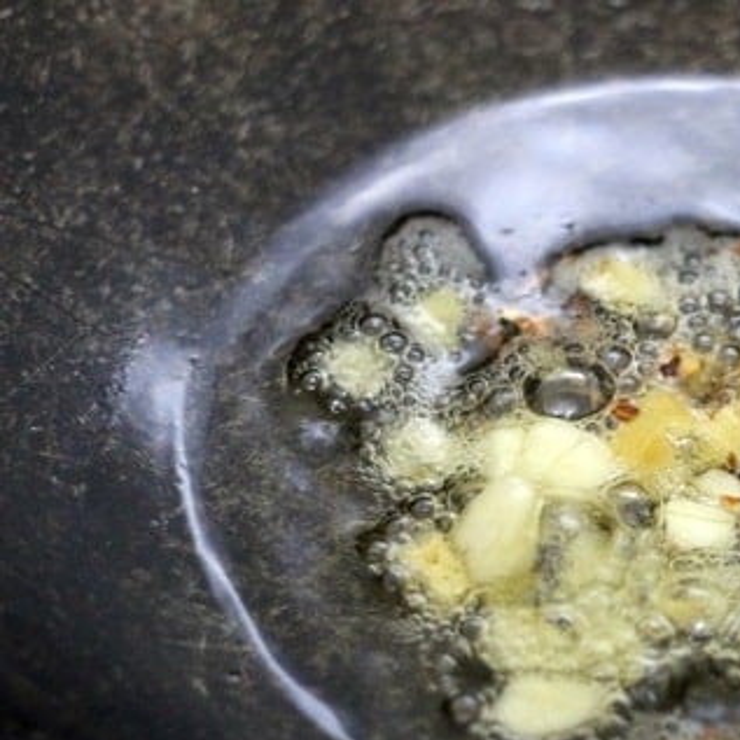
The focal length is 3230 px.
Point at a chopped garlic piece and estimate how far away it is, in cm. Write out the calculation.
Position in the image: (547, 706)
Edges: (489, 713), (610, 699)
Apparent size = √((610 − 489)² + (713 − 699)²) = 122 px
Physical size ≈ 1.2 cm
Distance = focal length × physical size ÷ apparent size = 3230 × 1.2 ÷ 122 = 31.8 cm
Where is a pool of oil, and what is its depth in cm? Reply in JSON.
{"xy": [517, 227], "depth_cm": 34.1}
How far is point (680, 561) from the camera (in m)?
0.311
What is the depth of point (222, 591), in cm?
31.3
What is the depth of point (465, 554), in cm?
31.0
